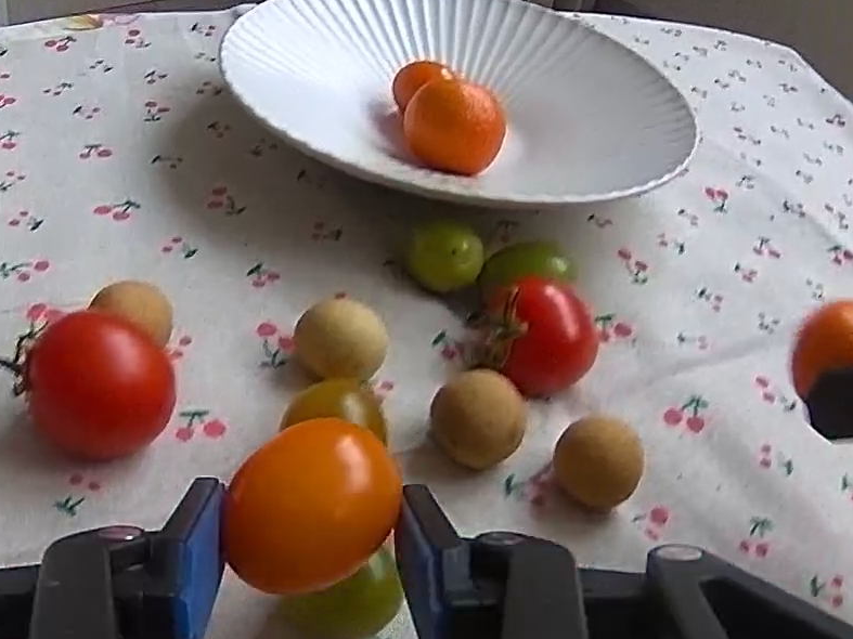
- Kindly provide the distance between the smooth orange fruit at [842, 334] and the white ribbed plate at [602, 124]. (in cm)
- Approx. 20.1 cm
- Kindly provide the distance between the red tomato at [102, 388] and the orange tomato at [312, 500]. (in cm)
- Approx. 8.0 cm
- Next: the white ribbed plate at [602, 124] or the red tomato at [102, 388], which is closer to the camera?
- The red tomato
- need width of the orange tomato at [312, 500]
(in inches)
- Approx. 1.4 in
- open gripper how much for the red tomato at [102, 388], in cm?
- Approx. 4.0 cm
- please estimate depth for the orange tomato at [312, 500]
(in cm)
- Approx. 13.7 cm
